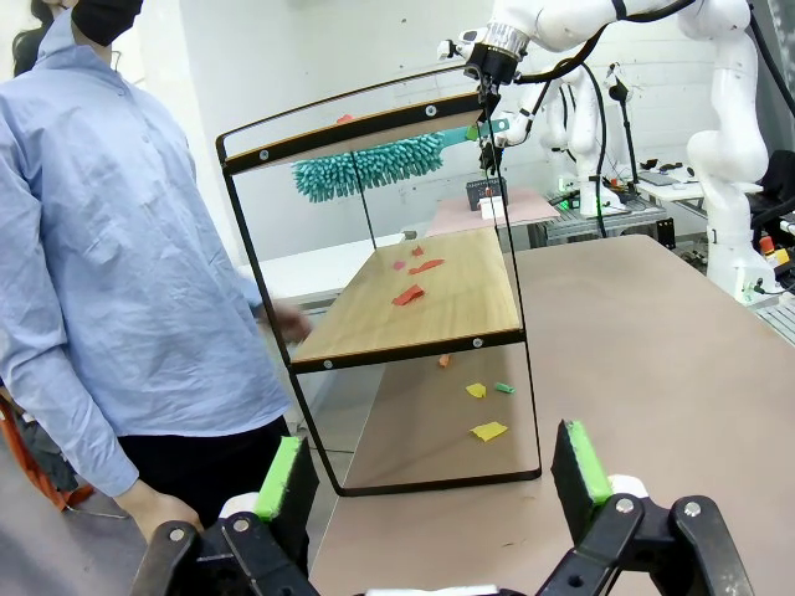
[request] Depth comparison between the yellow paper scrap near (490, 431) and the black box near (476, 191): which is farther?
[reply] black box
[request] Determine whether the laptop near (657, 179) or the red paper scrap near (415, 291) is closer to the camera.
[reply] red paper scrap
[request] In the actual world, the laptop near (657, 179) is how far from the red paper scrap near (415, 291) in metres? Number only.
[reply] 2.308
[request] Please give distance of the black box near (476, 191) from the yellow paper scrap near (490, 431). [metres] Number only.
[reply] 1.931
